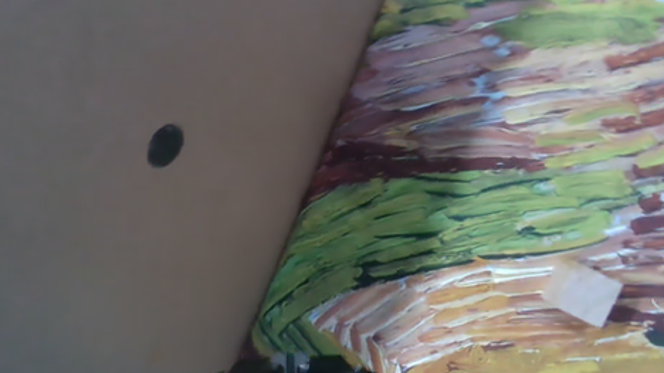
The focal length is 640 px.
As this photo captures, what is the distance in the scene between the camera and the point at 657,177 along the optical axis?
0.420 m

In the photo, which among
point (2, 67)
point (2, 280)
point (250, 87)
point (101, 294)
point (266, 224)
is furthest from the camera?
point (266, 224)

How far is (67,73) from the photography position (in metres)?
0.236

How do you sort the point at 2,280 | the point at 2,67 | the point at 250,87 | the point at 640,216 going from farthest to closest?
the point at 640,216 → the point at 250,87 → the point at 2,280 → the point at 2,67

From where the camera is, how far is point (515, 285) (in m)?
0.423

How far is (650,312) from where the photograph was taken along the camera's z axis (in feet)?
1.384

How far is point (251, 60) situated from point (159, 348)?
0.163 meters

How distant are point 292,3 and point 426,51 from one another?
0.113 metres

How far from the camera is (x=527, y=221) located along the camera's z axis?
423 mm

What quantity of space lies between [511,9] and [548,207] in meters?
0.130

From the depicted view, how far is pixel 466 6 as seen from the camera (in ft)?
1.373

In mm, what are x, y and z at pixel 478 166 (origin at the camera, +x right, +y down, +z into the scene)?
(95, -13, 422)

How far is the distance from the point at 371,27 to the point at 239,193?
0.147 metres

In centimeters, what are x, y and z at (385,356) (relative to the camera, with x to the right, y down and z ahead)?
(3.5, 11.3, 42.6)

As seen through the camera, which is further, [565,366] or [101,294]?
[565,366]

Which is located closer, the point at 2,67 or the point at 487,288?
the point at 2,67

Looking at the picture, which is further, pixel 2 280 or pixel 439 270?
pixel 439 270

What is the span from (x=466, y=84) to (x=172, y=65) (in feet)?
0.694

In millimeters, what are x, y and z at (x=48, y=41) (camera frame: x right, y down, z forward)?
(-101, -52, 225)

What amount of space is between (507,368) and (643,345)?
0.087 metres

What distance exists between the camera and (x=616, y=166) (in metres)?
0.420

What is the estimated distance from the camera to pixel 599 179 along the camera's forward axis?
1.380 ft

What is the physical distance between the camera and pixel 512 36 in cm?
42.0
